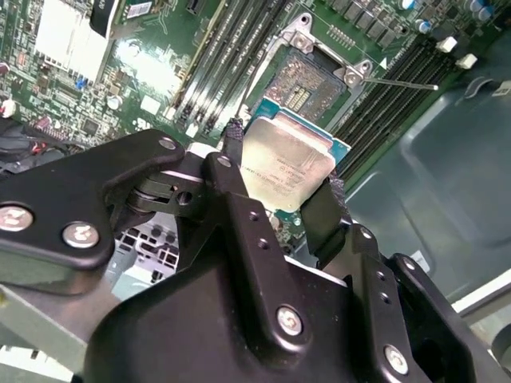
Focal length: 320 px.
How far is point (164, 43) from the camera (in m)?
0.227
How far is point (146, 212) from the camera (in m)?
0.102
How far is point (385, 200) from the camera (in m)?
0.244
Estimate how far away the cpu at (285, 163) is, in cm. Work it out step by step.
Physical size ≈ 4.2 cm
Edges: (243, 137), (320, 184)
Size in the image = √((320 - 243)² + (184 - 137)²) = 90 px
Distance from the camera = focal length × physical size / size in the image = 320 × 4.2 / 90 = 14.9 cm
